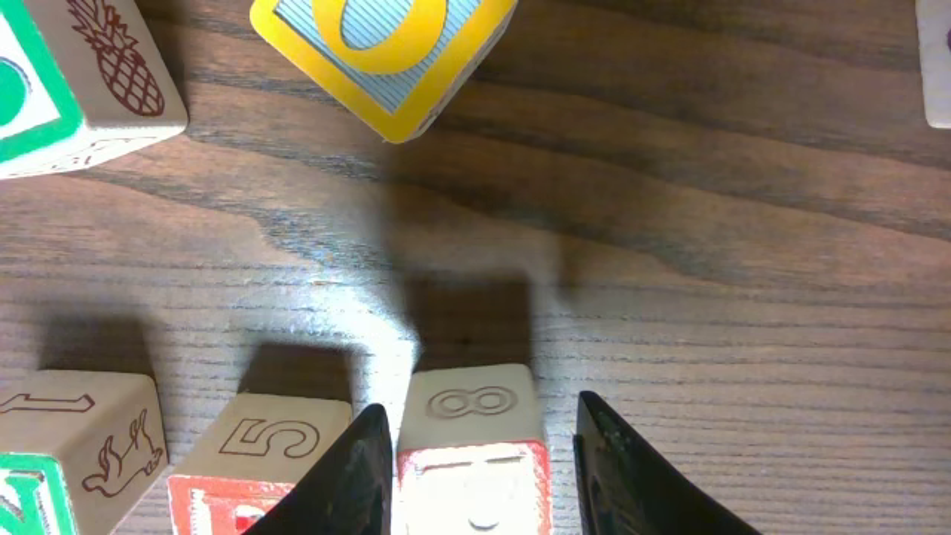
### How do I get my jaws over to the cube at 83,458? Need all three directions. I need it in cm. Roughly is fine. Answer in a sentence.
Along the gripper's own axes, the cube at 83,458 is offset from the fingertips by 8 centimeters to the left, 1 centimeter down and 0 centimeters forward.

